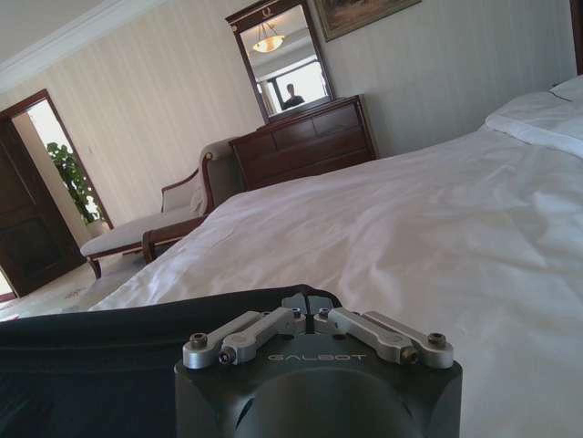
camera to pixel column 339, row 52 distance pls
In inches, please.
120.8in
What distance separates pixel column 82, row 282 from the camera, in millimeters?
3779mm
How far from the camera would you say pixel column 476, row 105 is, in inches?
115.0in
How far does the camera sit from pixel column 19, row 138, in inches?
168.4in
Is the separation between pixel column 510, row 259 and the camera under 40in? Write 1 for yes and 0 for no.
1
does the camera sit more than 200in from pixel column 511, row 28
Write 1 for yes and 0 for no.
0
